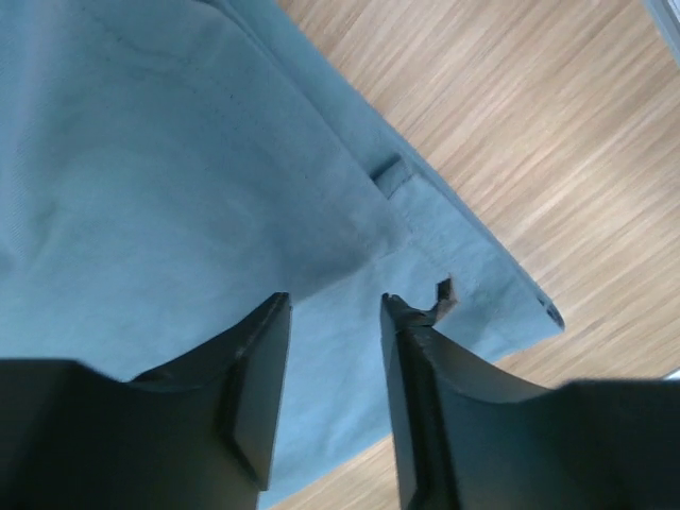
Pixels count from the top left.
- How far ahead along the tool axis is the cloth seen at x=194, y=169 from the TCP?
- 3.3 cm
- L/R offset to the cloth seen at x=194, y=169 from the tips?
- left by 4.8 cm
